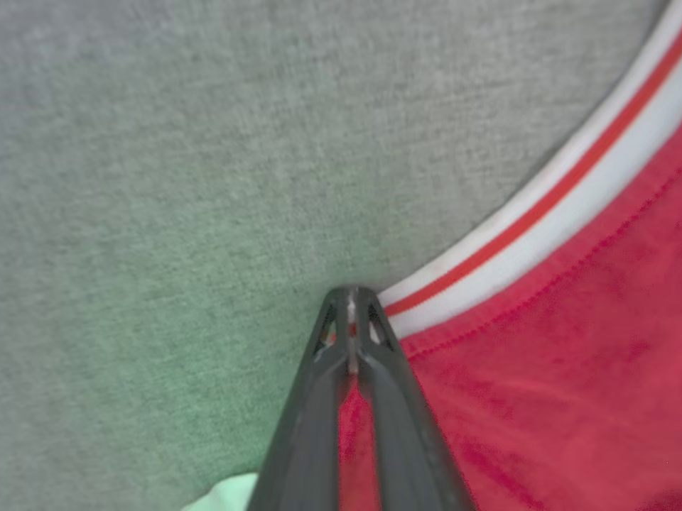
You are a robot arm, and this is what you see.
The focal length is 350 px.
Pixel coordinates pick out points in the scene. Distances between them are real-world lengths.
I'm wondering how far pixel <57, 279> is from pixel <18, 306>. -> about 1.5 cm
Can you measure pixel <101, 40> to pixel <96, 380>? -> about 8.6 cm
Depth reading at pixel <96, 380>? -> about 9.7 cm
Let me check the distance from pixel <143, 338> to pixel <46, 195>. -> about 4.2 cm
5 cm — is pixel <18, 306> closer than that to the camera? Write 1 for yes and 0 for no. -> 0
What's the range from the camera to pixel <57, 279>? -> about 8.9 cm
